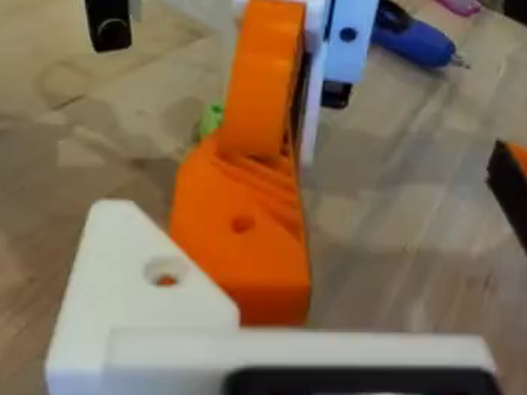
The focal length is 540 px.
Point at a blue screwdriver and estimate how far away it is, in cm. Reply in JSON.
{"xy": [406, 36], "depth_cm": 64.3}
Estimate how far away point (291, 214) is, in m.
0.14
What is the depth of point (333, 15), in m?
0.24
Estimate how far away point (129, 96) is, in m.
0.46
